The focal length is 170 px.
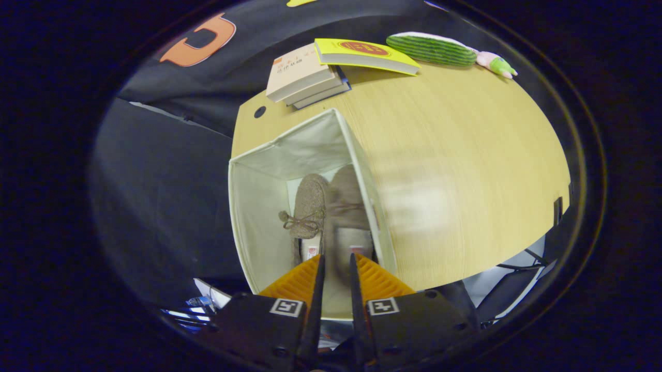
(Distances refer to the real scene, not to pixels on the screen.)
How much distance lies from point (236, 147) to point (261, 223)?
0.432m

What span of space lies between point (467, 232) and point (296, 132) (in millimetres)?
354

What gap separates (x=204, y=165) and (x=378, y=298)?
0.997 meters

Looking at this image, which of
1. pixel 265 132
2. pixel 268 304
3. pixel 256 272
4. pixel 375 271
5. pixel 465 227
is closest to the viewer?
pixel 268 304

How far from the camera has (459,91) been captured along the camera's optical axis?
27.6cm

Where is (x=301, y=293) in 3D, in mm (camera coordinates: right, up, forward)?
(-21, -70, 84)

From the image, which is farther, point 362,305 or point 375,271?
point 375,271

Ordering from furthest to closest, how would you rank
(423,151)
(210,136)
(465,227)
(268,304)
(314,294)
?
(210,136)
(423,151)
(465,227)
(314,294)
(268,304)

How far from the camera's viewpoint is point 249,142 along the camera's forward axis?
0.500 meters

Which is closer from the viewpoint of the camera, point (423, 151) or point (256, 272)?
point (256, 272)

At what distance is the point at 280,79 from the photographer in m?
0.323

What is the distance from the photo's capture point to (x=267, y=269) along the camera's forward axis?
244 mm

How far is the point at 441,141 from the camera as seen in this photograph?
0.941 feet

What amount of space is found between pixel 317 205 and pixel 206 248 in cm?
83.1

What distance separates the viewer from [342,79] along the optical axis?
348 mm

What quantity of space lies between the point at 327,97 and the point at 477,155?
40.9 cm

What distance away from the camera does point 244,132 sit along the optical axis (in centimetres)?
52.4

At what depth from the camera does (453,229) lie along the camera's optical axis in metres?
0.257

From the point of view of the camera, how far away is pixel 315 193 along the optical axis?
302 mm

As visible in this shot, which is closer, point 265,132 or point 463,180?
point 463,180

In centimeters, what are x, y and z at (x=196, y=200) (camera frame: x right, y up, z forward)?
(-72.4, -4.7, 65.8)

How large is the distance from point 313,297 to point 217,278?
3.321 ft

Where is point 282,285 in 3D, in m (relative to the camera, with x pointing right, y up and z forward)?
(-0.035, -0.069, 0.090)
